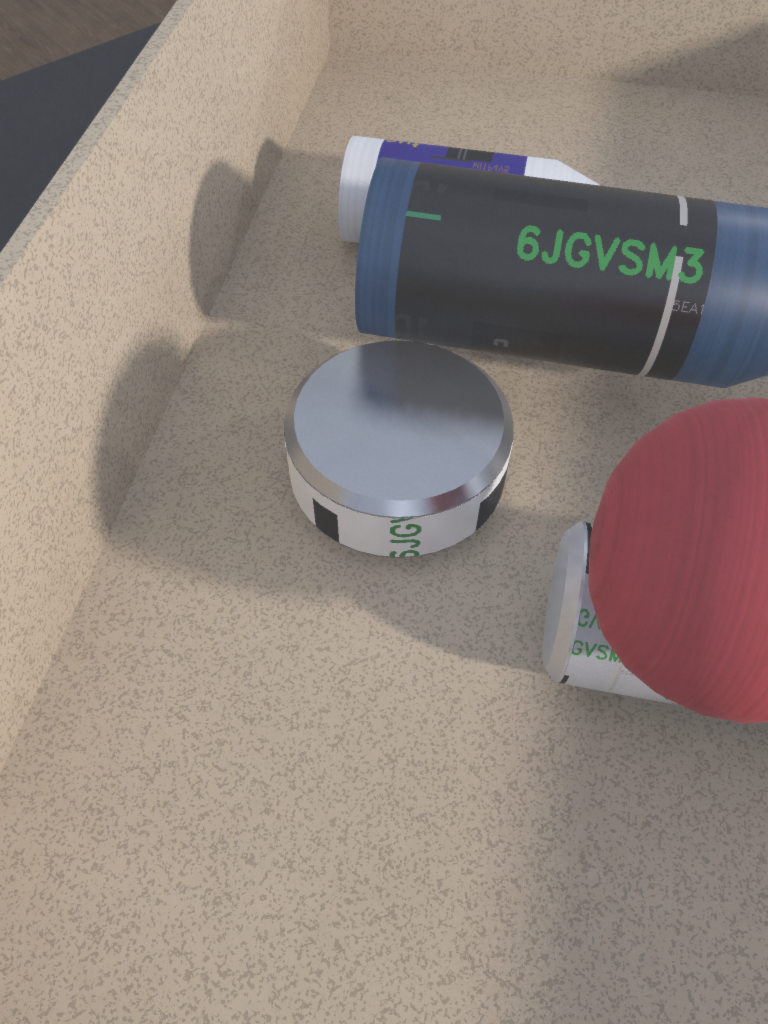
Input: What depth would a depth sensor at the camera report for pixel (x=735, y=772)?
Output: 27.3 cm
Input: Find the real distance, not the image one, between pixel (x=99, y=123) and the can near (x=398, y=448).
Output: 14.4 cm
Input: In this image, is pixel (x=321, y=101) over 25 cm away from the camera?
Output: yes
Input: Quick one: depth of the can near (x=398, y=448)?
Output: 30.3 cm
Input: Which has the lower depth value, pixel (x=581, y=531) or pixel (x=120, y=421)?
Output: pixel (x=581, y=531)
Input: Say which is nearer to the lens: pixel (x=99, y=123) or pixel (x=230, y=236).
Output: pixel (x=99, y=123)
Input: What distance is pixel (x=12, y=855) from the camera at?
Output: 25.8 cm
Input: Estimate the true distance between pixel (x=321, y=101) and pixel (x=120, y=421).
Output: 27.7 cm
